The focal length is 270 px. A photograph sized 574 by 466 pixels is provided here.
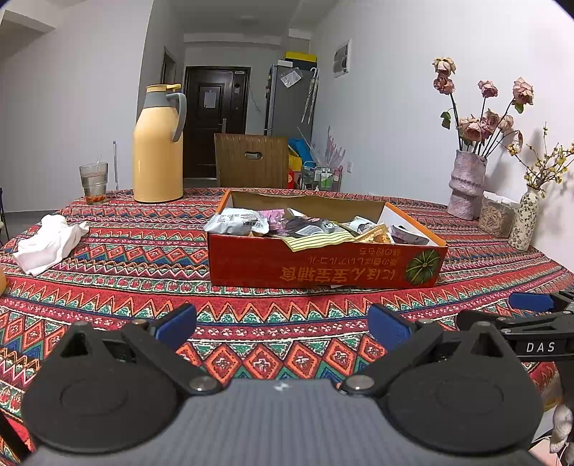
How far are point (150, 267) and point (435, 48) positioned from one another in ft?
4.953

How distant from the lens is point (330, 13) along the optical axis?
7.228 ft

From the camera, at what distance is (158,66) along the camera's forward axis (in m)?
2.569

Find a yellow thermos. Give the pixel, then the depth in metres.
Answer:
(158, 143), 0.575 metres

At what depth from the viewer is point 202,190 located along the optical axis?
2.500ft

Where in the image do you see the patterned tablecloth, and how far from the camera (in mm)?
[144,251], 381 mm

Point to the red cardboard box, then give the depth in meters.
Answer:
(323, 264), 0.318 meters

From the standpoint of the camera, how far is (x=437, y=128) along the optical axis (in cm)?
106.2

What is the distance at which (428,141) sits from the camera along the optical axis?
3.734 feet

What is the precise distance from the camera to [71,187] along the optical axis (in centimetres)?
231.8

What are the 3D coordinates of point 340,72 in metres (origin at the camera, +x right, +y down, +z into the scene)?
(0.543, -1.579, 2.134)

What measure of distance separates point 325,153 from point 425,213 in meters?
1.987

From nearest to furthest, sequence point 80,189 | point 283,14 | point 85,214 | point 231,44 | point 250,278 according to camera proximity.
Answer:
1. point 250,278
2. point 85,214
3. point 80,189
4. point 283,14
5. point 231,44

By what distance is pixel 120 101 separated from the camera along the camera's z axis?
2.124 meters

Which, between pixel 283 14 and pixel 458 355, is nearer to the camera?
pixel 458 355

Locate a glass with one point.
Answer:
(94, 177)

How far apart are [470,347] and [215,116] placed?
5022mm

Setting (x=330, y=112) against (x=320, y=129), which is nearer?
(x=330, y=112)

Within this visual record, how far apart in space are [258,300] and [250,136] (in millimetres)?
1156

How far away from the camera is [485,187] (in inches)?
31.27

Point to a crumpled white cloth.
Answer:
(47,244)

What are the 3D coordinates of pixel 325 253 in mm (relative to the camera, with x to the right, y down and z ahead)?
(49, 17, 312)
